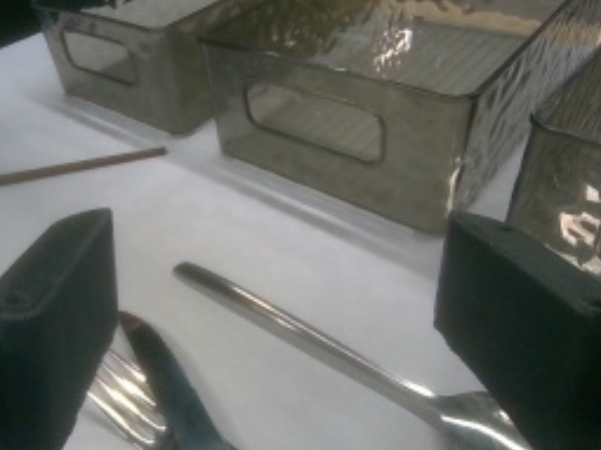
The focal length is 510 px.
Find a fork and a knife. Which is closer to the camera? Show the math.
Fork: at (121, 396), depth ≈ 20.3 cm
Knife: at (203, 446), depth ≈ 17.4 cm
Depths: 17.4 < 20.3
Answer: knife
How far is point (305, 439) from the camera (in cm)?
18.2
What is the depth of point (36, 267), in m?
0.07
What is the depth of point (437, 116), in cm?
20.9
